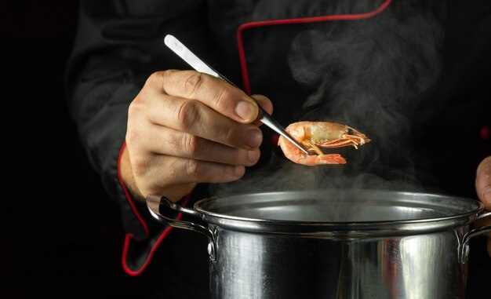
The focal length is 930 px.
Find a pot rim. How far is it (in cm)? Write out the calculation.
Location: (342, 227)
Opposite edges: (201, 215), (483, 208)
Apparent span = √((483 - 201)² + (215 - 208)²) = 282 px
Real span ≈ 17.8 cm
Distance = focal length · real span / apparent span = 930 · 17.8 / 282 = 58.7 cm
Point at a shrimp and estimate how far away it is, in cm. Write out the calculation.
Location: (319, 140)
Opposite edges: (278, 144), (369, 139)
Apparent span = √((369 - 278)² + (144 - 139)²) = 91 px
Real span ≈ 7.1 cm
Distance = focal length · real span / apparent span = 930 · 7.1 / 91 = 72.6 cm
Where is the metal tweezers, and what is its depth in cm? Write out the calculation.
Location: (216, 74)
Opposite edges: (165, 36), (311, 154)
Apparent span = √((311 - 165)² + (154 - 36)²) = 188 px
Real span ≈ 14.3 cm
Distance = focal length · real span / apparent span = 930 · 14.3 / 188 = 70.7 cm
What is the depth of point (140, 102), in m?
0.76
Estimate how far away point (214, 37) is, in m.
0.96
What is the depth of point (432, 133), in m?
0.90
